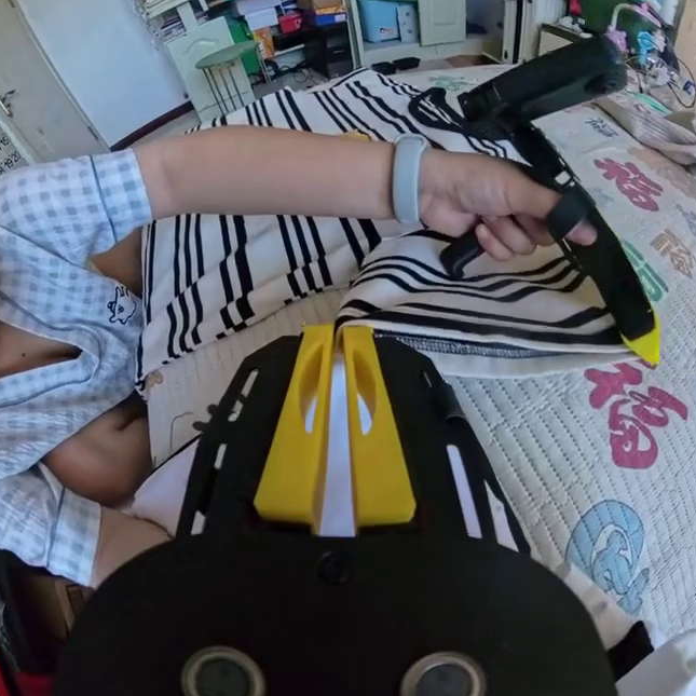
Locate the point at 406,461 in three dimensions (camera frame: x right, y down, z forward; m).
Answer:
(0.014, 0.027, 0.070)

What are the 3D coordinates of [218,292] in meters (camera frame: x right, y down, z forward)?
(-0.135, -0.057, 0.296)

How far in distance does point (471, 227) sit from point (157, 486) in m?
0.309

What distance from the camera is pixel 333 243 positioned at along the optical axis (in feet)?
1.009

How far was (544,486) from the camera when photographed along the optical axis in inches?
7.19

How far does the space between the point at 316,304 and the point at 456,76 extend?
663 millimetres

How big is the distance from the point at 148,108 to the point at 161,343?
2.660m

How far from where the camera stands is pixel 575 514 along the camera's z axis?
167 mm

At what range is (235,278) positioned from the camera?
302mm

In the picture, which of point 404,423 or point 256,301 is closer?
point 404,423

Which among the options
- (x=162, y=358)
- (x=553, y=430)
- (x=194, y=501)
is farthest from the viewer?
(x=162, y=358)

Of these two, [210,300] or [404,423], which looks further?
[210,300]

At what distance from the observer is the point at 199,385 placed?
26.7cm

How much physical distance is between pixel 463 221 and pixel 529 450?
0.570 ft

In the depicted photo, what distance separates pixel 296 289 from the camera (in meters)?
0.288

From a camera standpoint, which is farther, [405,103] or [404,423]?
[405,103]

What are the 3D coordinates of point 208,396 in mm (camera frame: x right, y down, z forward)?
(-128, 46, 261)

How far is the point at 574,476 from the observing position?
0.179m

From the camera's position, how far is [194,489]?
0.205ft

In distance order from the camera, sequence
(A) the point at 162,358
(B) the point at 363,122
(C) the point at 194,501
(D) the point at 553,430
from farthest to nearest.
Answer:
(B) the point at 363,122
(A) the point at 162,358
(D) the point at 553,430
(C) the point at 194,501

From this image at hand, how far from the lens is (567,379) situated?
0.211 m

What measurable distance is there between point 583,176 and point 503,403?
0.351 m

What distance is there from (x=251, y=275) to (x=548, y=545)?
356 millimetres
